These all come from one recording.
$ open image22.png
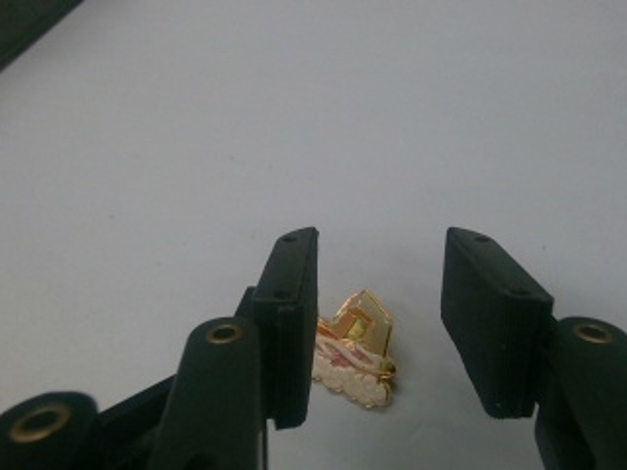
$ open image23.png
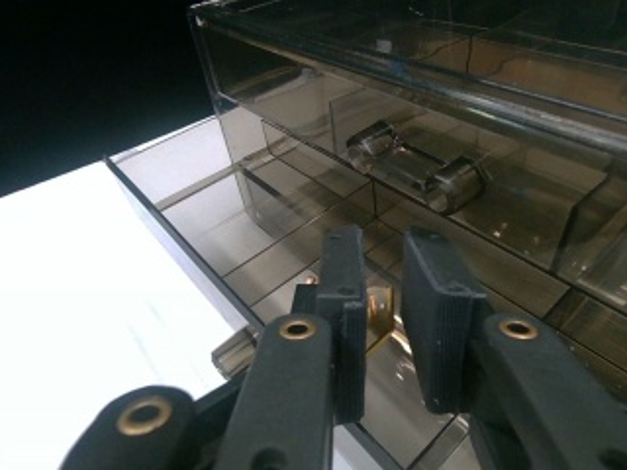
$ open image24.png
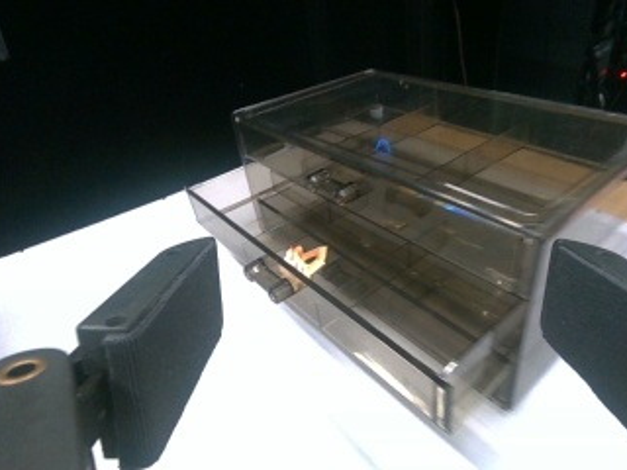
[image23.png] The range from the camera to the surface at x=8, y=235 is 0.248 metres.
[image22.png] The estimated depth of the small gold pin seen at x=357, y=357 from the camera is 0.129 metres.
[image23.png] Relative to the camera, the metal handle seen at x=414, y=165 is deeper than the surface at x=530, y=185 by 0.020 metres.
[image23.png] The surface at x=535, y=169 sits 0.078 metres from the camera.
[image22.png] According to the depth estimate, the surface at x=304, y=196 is 0.177 metres from the camera.
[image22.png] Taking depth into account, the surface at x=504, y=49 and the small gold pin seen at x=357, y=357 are 0.175 metres apart.
